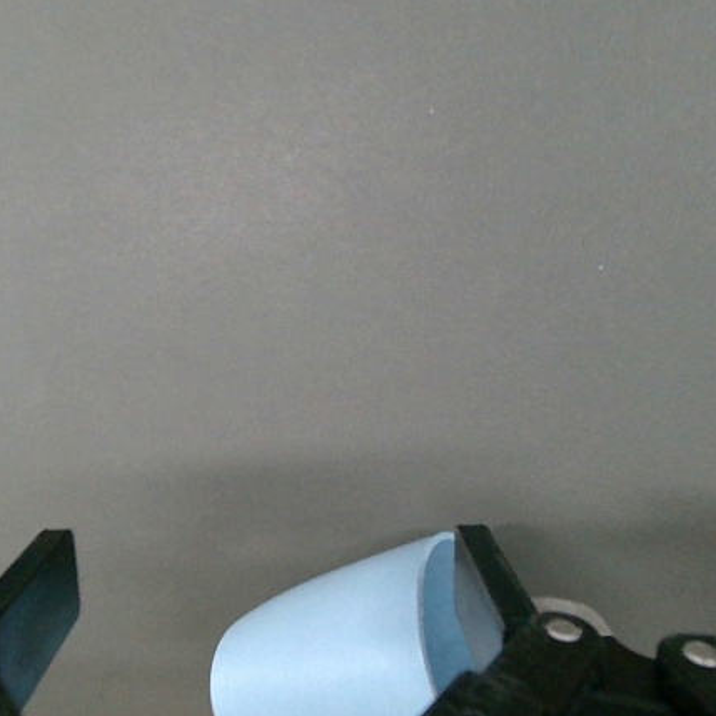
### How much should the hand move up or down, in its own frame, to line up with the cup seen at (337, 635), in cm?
It's 4.3 cm down in the gripper's frame.

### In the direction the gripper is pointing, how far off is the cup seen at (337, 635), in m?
0.043 m from the fingertips.

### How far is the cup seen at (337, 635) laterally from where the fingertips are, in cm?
Best guess: 2.0 cm to the right.

